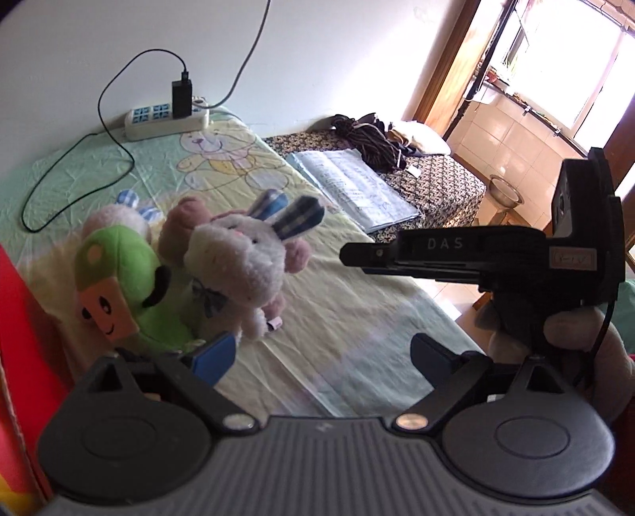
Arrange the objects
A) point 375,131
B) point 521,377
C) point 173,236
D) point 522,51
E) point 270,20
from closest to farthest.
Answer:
point 521,377 < point 173,236 < point 270,20 < point 375,131 < point 522,51

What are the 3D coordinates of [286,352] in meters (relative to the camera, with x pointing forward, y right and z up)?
(0.275, -0.039, -0.086)

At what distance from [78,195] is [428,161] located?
1046 mm

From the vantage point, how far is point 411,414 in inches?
2.47

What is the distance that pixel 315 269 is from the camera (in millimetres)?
353

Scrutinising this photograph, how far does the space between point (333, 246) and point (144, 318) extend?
25.6 cm

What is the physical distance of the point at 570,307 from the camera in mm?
104

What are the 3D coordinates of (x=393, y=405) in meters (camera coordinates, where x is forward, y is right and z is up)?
(0.263, 0.066, -0.140)

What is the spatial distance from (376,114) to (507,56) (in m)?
1.672

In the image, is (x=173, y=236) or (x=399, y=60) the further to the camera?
(x=399, y=60)

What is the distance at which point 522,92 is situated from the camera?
1631 mm

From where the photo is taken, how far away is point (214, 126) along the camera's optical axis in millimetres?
511

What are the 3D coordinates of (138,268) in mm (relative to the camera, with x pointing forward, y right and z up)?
(179, -134, -4)

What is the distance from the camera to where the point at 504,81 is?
141.3cm

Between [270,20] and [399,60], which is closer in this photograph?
[270,20]

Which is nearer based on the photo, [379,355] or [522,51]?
[379,355]

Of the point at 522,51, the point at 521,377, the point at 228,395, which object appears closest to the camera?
the point at 521,377

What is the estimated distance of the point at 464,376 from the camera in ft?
0.260

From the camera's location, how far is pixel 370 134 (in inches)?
33.25

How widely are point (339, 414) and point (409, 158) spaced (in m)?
0.910

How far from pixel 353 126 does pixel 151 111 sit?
0.611 m

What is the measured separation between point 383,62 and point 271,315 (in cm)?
96.1

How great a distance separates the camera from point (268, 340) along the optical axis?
27.9cm
